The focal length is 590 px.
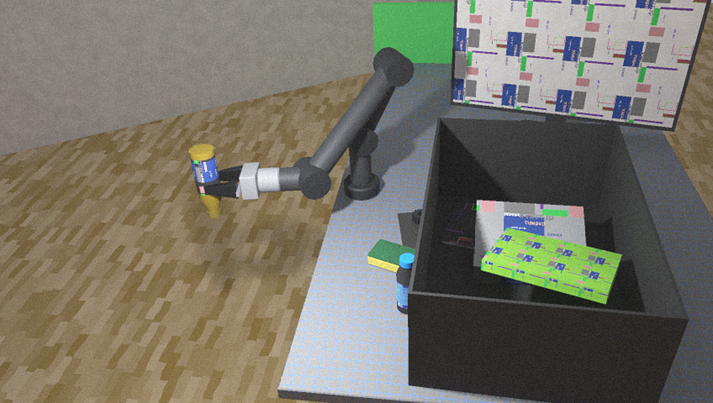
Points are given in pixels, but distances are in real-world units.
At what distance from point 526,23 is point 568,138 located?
39.1cm

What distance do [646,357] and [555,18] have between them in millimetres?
958

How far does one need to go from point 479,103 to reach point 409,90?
372 millimetres

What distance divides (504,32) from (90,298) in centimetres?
189.5

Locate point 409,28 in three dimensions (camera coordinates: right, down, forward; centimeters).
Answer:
(19.4, -63.7, 219.0)

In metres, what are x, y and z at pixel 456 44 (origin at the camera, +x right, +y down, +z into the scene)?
(0.281, -0.445, 1.675)

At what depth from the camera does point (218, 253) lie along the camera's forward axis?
8.578 ft

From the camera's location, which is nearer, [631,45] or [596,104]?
[631,45]

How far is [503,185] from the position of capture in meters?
1.46

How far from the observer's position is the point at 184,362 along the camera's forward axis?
2.12m

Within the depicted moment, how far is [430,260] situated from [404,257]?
0.20 metres

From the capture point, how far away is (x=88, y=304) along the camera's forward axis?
7.848 feet

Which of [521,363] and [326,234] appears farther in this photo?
[326,234]

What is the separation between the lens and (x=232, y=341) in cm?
218.8

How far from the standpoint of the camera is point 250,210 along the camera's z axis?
2.88 metres

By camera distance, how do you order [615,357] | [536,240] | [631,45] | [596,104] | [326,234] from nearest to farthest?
[615,357], [536,240], [326,234], [631,45], [596,104]

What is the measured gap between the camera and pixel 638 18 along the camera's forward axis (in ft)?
4.80

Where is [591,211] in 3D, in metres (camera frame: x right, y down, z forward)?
(0.564, 0.023, 1.426)

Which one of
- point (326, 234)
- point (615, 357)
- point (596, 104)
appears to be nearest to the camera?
point (615, 357)

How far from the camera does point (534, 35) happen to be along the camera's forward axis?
1581 millimetres

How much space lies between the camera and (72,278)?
2.53 metres

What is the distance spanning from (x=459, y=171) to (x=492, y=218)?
0.24m

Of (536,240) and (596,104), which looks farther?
(596,104)
